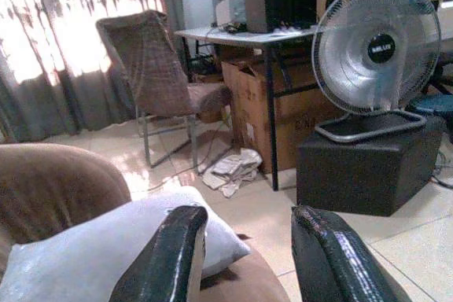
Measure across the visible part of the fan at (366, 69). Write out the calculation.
Physical span ≈ 40.2 cm
Edges: (314, 69), (433, 69)
Span in pixels = 433 - 314 = 119 px
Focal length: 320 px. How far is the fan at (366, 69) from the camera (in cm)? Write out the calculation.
Distance = focal length * physical span / span in pixels = 320 * 40.2 / 119 = 108.1 cm
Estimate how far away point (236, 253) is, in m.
0.54
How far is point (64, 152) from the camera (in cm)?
74.6
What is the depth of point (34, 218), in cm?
67.7
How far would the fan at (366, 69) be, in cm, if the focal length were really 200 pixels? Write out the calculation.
Distance = focal length * physical span / span in pixels = 200 * 40.2 / 119 = 67.6 cm
